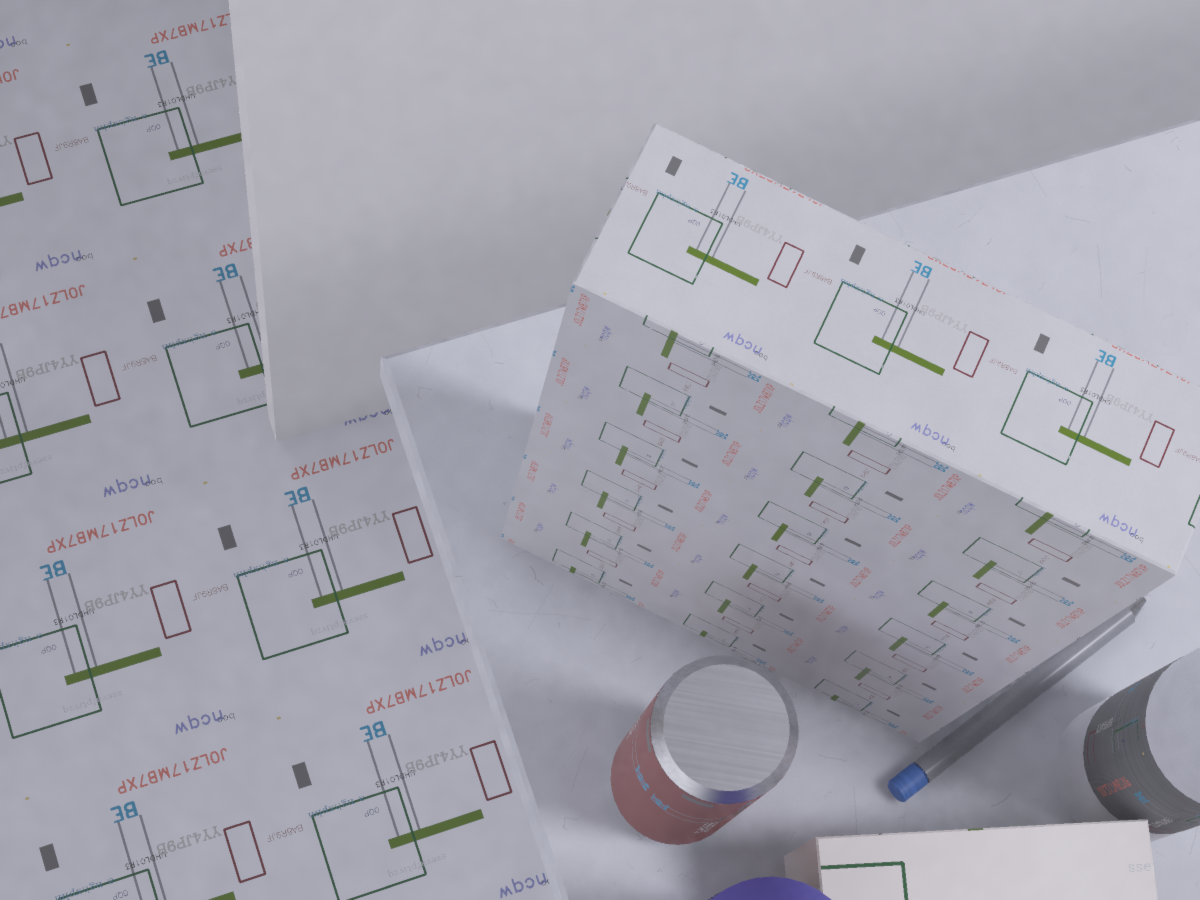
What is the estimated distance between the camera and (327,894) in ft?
5.281

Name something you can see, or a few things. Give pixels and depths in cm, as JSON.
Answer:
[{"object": "pen", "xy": [1008, 704], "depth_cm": 96.7}, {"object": "box", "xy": [844, 447], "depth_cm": 70.0}]

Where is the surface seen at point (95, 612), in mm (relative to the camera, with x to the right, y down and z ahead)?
(-353, 114, 1646)

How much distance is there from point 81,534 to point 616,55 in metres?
0.630

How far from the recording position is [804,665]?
3.088ft

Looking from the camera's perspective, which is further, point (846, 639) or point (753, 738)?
point (846, 639)

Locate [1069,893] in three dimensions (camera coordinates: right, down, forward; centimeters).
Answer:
(17.8, 16.8, 89.1)

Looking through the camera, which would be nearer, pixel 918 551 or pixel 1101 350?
pixel 1101 350

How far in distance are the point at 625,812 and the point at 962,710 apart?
141mm

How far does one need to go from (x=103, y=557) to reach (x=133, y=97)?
0.353m

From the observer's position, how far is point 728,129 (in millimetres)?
1392

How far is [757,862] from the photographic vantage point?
94.9 centimetres

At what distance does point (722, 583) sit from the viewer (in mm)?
888

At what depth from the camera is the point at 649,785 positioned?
0.861 m

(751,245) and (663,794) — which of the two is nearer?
(751,245)

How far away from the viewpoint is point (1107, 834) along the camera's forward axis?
89.9cm

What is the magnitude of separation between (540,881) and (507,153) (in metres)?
0.563

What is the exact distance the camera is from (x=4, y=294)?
66.99 inches
